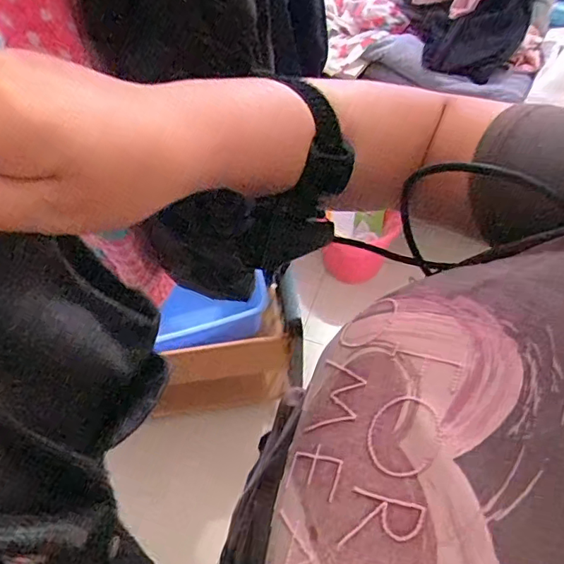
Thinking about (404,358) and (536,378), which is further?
(404,358)

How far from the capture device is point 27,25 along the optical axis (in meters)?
0.404

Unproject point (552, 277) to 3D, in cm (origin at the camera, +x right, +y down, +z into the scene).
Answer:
(12.3, -0.3, 23.4)

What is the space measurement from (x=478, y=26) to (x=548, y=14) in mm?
225

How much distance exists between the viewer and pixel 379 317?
26.9 centimetres

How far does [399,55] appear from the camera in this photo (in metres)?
1.157

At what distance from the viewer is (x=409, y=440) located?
0.225m

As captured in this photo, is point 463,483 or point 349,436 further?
point 349,436

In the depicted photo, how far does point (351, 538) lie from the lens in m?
0.215

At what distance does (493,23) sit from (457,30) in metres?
0.071

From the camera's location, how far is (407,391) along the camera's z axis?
0.777ft

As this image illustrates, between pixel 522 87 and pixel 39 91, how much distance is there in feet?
4.013

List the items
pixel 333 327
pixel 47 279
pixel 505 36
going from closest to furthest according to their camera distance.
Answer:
pixel 47 279 < pixel 505 36 < pixel 333 327

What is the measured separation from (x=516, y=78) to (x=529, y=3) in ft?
0.529

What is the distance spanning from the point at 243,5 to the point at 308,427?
13.62 inches

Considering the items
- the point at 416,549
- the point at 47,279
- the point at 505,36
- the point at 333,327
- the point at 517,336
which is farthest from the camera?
the point at 333,327

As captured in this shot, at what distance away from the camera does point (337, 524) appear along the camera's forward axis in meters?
0.220

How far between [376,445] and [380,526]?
3.3 cm

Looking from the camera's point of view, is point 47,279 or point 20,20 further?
point 20,20

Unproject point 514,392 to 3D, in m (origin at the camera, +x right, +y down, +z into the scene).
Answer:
(0.097, 0.046, 0.216)

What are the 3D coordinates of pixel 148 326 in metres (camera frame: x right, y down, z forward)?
(-0.097, 0.032, 0.365)

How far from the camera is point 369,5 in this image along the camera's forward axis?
1183 millimetres

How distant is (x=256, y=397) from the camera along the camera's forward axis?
1.321 m
